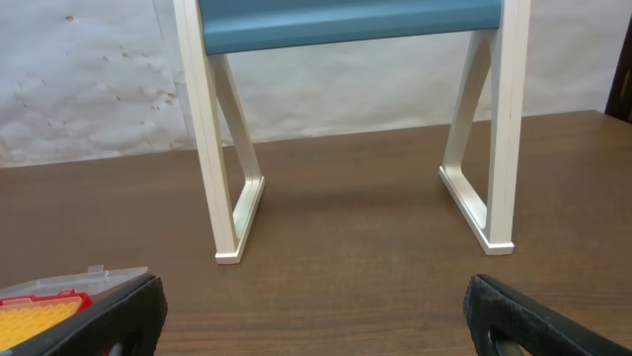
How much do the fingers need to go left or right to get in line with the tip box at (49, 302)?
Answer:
Something like 21.2 centimeters left.
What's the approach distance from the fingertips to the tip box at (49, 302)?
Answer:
Roughly 10.1 centimeters ahead of the tips.
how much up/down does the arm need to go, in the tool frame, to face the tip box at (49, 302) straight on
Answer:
Shift 13.2 centimeters down to line up.
